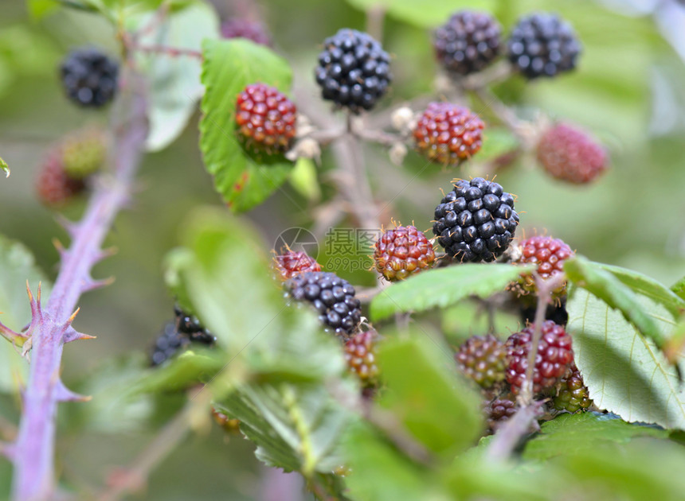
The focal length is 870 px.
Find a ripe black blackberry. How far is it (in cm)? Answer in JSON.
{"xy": [475, 220], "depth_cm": 16.0}
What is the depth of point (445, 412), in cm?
11.9
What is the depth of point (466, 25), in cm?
21.6
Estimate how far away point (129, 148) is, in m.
0.220
